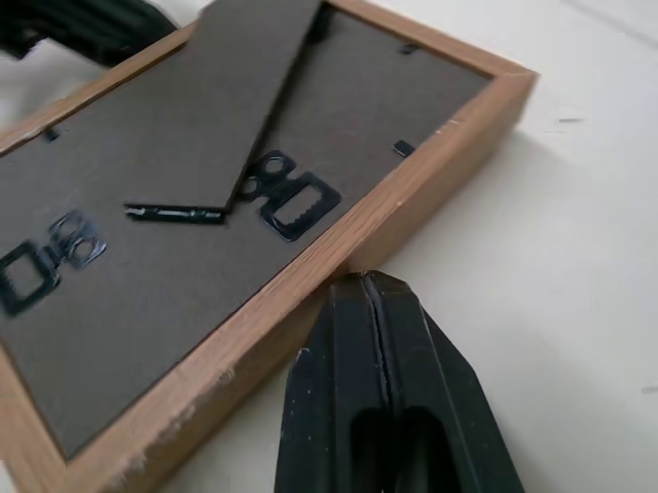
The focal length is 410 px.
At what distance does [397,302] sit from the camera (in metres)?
0.072

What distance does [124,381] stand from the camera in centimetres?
8.4

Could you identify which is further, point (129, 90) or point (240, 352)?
point (129, 90)

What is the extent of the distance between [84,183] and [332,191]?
7.5 cm

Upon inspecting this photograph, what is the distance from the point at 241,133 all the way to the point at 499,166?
0.084 meters

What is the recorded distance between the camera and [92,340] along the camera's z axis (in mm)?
91

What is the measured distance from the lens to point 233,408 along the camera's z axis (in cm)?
9.7

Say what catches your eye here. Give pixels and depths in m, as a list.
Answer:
- fold-out stand [230,99]: 0.126 m

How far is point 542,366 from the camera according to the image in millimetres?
100

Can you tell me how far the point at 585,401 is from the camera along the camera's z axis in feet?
0.311

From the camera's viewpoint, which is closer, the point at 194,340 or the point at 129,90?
the point at 194,340

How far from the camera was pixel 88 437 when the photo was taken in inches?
3.05

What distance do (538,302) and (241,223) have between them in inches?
3.22

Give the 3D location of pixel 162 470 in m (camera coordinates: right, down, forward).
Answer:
(-0.034, 0.048, 0.085)

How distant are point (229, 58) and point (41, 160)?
0.225ft

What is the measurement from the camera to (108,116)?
0.449ft

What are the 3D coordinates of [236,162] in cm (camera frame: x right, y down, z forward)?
(-2.4, -2.3, 11.2)

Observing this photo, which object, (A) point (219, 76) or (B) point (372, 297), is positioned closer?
(B) point (372, 297)
